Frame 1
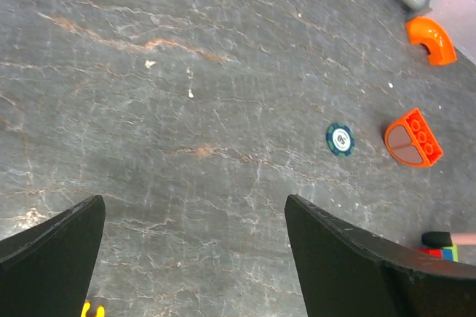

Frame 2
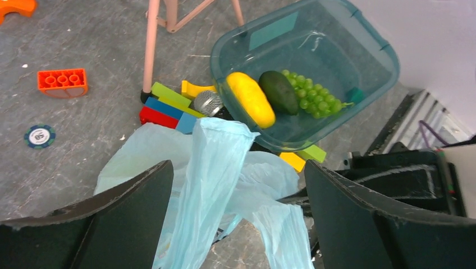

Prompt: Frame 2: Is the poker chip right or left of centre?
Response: Left.

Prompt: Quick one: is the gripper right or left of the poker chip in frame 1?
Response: Left.

